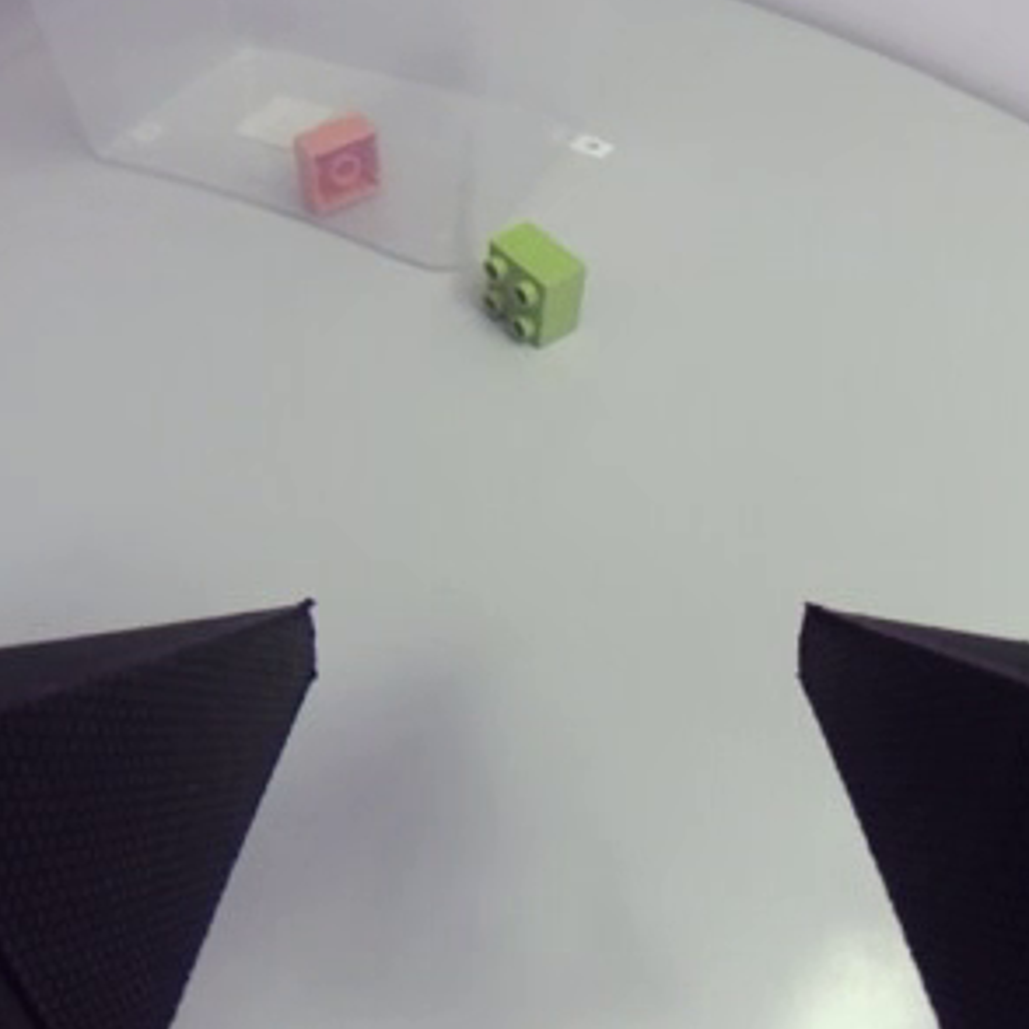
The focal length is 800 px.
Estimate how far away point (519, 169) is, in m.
0.31
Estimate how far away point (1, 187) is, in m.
0.33
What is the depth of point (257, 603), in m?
0.22
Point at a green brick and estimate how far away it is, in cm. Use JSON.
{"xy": [533, 285], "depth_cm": 26.9}
